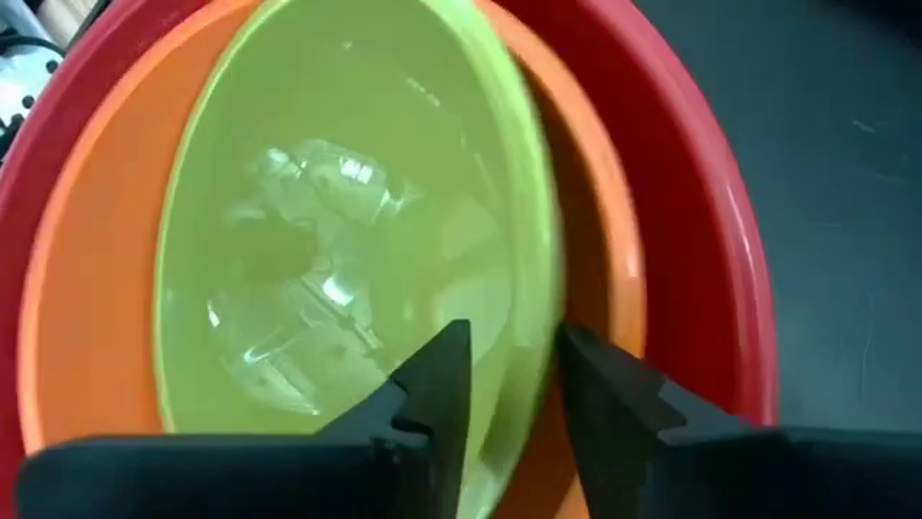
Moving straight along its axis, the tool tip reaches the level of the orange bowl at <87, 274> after 73 mm.
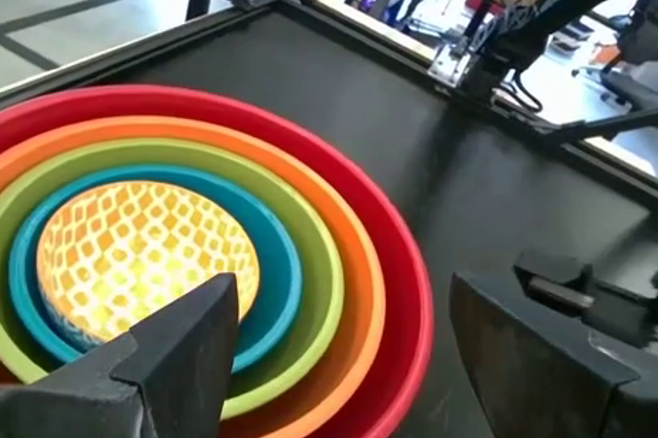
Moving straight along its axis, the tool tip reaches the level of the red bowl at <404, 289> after 142 mm.
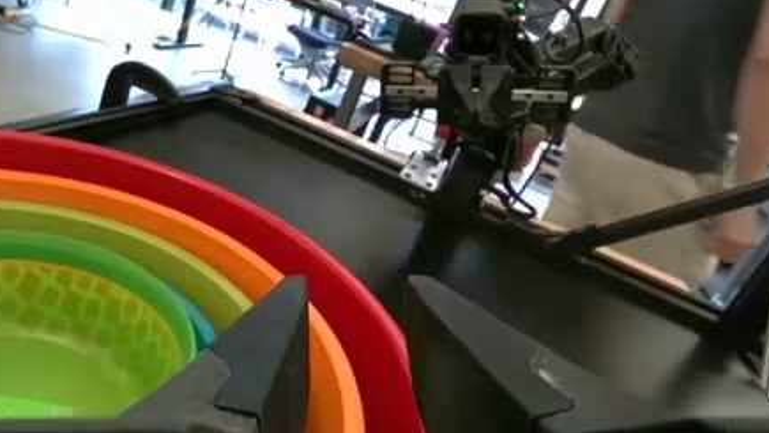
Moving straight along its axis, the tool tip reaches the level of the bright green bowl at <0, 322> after 99 mm.
